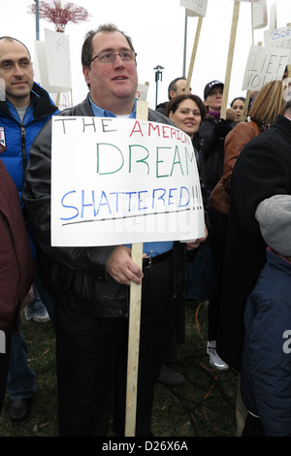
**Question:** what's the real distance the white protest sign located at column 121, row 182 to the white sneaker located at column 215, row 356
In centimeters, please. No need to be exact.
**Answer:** A straight line from the white protest sign located at column 121, row 182 to the white sneaker located at column 215, row 356 would be 176 cm long.

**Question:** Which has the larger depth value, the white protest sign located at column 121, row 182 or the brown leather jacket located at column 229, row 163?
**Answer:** Between the brown leather jacket located at column 229, row 163 and the white protest sign located at column 121, row 182, the one that lies farther from the camera is the brown leather jacket.

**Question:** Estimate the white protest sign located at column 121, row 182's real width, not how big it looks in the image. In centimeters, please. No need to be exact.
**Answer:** From the image, the width of the white protest sign located at column 121, row 182 is estimated at 46 cm.

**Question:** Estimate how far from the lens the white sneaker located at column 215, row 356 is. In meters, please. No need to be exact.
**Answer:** The distance between the lens and the white sneaker located at column 215, row 356 is 2.75 m.

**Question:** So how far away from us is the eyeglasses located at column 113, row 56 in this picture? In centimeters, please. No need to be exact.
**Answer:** In camera coordinates, the eyeglasses located at column 113, row 56 has a depth of 165 cm.

